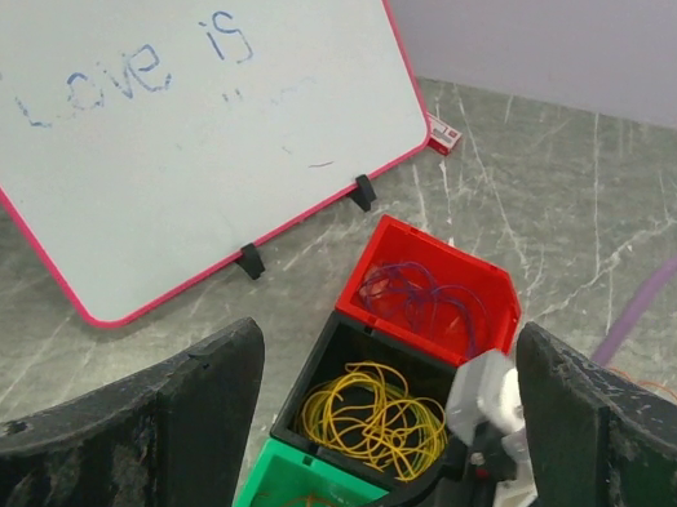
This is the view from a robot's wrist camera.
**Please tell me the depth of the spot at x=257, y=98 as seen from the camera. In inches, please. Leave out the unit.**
22

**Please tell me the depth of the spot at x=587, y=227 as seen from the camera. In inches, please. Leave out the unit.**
28

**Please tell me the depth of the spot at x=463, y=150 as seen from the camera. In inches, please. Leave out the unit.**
29

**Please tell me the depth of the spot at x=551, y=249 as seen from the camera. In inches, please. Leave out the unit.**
27

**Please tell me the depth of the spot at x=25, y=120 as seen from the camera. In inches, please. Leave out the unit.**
18

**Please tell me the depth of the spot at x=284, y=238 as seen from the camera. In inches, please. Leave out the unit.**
24

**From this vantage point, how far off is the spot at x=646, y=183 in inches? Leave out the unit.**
31

